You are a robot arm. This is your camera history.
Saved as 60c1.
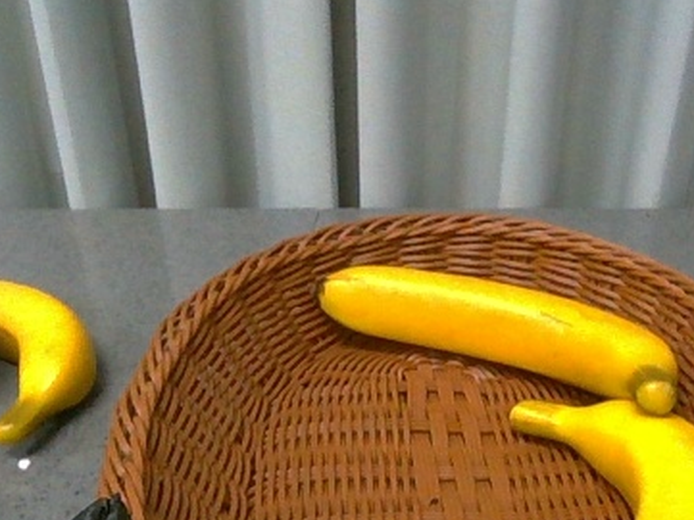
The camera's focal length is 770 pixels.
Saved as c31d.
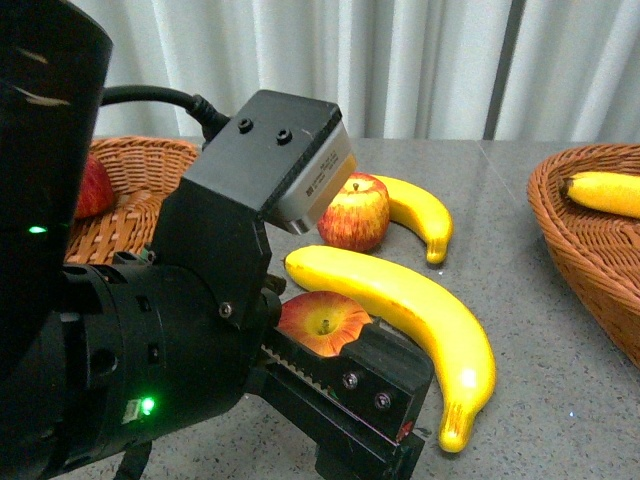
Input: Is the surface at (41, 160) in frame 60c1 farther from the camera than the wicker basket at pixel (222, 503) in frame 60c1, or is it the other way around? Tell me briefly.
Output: The surface at (41, 160) in frame 60c1 is deeper.
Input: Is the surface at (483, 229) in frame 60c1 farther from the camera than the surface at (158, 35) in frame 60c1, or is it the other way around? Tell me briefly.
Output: The surface at (158, 35) in frame 60c1 is the farther one.
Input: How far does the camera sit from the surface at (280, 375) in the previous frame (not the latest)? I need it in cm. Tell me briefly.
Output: It's roughly 38.1 centimetres from the lens.
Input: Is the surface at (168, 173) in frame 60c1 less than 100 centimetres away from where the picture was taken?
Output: yes
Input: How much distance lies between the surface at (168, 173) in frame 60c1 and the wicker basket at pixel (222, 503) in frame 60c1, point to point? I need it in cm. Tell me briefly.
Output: Looks like 40.6 centimetres.
